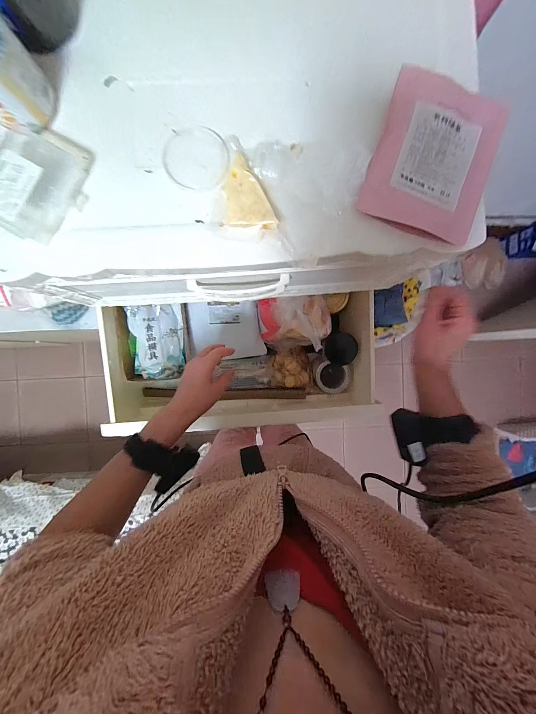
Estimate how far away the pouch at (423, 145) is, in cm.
31.1
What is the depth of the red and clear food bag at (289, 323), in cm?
60.9
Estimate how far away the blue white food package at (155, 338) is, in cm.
59.1
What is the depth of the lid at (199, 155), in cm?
31.2
